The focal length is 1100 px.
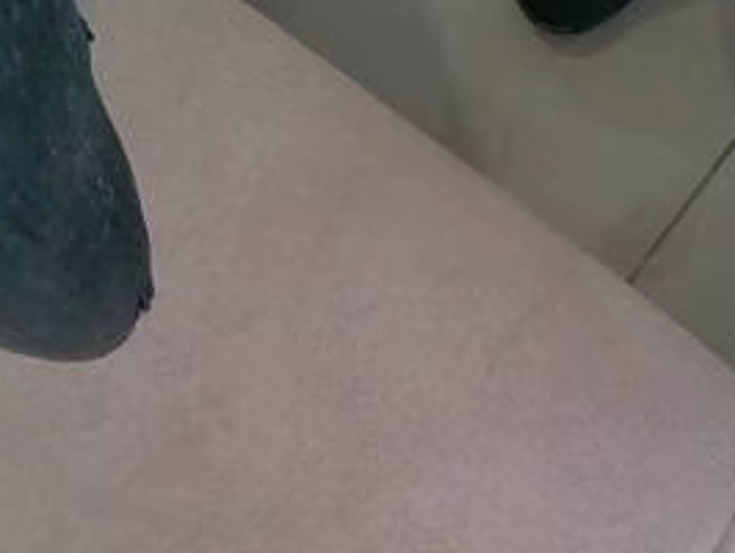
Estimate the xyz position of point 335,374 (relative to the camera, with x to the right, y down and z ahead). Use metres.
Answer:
(-0.009, 0.026, 0.295)

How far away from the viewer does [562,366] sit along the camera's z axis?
29.6cm

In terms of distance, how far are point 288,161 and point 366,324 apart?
47 millimetres

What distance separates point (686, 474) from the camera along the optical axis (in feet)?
0.966

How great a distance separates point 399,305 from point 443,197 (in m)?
0.032

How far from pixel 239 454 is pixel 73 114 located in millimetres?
224

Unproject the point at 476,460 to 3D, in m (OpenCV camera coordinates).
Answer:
(0.029, 0.049, 0.293)

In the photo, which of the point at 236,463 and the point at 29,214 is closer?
the point at 29,214

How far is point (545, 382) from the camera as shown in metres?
0.295

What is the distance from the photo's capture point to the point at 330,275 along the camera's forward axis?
0.972 ft

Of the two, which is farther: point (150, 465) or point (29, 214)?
point (150, 465)

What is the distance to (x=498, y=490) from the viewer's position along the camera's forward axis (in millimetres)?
293

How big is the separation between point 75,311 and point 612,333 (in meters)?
0.229

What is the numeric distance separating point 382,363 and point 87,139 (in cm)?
21.4

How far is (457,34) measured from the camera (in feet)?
2.479

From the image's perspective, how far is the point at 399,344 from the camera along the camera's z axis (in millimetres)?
295

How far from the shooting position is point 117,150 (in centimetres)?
9.5

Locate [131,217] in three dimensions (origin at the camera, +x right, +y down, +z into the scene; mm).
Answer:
(-21, -5, 99)

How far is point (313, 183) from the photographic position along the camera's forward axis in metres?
0.299

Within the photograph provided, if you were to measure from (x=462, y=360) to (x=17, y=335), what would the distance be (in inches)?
8.48

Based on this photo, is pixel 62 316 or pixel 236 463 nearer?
pixel 62 316
